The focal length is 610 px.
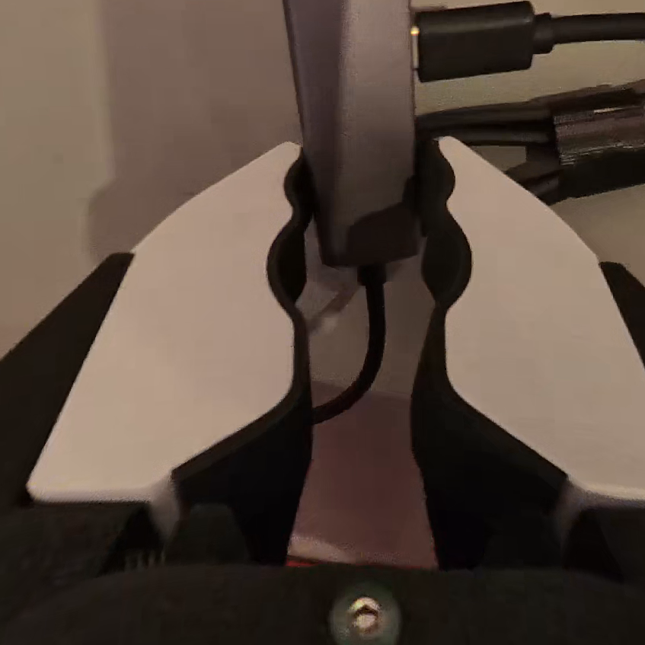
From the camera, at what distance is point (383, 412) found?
21.1 cm

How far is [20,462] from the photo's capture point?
0.072m

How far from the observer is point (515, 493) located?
0.229 ft

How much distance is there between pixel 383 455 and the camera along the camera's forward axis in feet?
0.727

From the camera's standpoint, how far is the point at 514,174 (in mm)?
150

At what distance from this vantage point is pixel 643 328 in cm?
8.1

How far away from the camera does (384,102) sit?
4.11 inches
